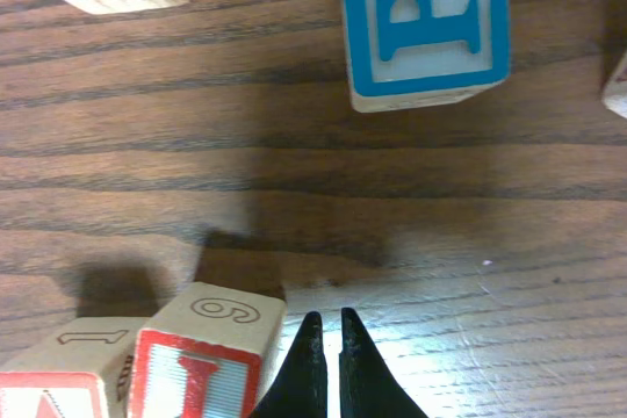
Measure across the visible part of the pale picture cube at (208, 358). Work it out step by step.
Actual span ≈ 3.0 cm
Opposite edges: (138, 344), (266, 371)
Span in pixels = √((266 - 138)² + (371 - 344)²) = 131 px
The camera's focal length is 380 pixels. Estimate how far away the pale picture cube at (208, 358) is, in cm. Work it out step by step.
Distance from the camera = focal length × actual span / span in pixels = 380 × 3.0 / 131 = 8.7 cm
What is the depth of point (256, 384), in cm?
8.5
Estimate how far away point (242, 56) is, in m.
0.103
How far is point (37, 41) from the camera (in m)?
0.107
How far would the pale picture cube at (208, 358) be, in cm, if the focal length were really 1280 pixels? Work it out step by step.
Distance from the camera = focal length × actual span / span in pixels = 1280 × 3.0 / 131 = 29.3 cm
